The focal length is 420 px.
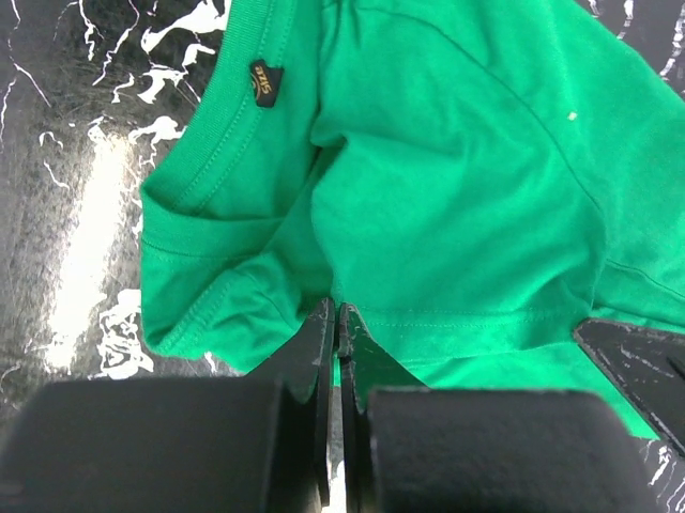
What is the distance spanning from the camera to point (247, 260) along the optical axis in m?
0.193

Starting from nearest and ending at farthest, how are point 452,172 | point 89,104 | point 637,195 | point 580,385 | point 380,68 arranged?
point 89,104 → point 380,68 → point 452,172 → point 637,195 → point 580,385

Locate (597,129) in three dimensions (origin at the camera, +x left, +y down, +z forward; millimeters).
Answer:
(-141, -73, 230)

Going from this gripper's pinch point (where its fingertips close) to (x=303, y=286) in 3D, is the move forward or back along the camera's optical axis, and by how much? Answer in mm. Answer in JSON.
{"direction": "forward", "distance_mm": 47}

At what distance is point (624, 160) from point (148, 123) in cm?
25.6

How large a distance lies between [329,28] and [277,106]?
0.127 ft

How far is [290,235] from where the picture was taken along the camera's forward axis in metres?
0.191

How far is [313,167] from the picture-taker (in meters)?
0.193

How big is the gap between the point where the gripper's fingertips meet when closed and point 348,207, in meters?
0.056

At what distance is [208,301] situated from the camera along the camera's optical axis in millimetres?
176

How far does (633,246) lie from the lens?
26.2 cm

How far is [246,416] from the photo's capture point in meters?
0.033

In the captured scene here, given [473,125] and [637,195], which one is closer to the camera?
[473,125]

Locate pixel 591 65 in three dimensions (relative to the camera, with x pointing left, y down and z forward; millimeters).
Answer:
(-132, -104, 220)

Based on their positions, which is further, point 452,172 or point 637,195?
point 637,195

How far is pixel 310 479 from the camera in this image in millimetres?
65

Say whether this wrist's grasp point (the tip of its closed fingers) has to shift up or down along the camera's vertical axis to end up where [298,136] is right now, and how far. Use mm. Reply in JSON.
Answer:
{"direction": "up", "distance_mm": 75}

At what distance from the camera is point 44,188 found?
16.9 cm

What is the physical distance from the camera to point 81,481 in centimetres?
3.0

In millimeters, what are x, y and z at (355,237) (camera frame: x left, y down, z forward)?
(-5, -11, 194)

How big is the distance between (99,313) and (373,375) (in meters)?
0.157

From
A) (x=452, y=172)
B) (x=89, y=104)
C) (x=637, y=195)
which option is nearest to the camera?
(x=89, y=104)

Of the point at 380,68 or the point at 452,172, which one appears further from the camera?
the point at 452,172

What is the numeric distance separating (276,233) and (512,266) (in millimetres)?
124

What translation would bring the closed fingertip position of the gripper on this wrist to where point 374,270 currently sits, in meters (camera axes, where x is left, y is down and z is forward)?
(-0.017, -0.014, 0.055)

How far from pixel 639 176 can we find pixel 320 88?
20.2 cm

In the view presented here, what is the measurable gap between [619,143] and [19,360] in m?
0.326
